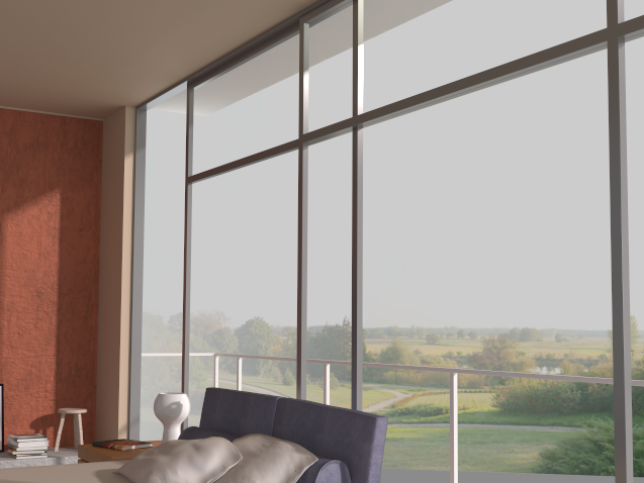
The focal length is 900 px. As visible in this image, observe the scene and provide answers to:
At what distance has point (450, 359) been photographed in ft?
77.5

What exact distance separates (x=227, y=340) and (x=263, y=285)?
5.85ft

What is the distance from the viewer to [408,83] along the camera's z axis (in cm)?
2446

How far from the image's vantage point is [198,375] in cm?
2438

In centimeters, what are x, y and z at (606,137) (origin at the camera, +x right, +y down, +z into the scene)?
(735, -268, 2368)

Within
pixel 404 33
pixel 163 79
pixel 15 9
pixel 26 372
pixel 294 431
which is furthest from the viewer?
pixel 404 33

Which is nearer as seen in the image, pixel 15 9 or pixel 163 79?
pixel 15 9

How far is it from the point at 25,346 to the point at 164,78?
2.60m

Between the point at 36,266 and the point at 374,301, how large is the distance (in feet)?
55.5

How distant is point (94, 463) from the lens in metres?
4.75

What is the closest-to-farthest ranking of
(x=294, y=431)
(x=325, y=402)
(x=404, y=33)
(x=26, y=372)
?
1. (x=294, y=431)
2. (x=325, y=402)
3. (x=26, y=372)
4. (x=404, y=33)

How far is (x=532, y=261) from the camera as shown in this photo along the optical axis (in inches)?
929

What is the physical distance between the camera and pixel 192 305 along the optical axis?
24584 mm

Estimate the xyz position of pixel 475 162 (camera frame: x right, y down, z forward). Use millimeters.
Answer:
(4058, -2097, 24023)

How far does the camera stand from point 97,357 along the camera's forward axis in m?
7.77

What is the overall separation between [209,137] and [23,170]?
1760 cm

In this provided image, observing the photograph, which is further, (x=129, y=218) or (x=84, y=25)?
(x=129, y=218)

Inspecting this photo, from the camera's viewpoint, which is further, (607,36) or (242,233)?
(242,233)

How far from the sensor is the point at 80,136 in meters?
7.85

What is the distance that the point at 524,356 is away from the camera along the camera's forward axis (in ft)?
76.7

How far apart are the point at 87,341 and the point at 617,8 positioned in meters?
5.65

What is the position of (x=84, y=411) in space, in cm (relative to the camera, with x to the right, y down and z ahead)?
(-198, 142, 734)

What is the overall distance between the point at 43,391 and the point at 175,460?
3906 mm
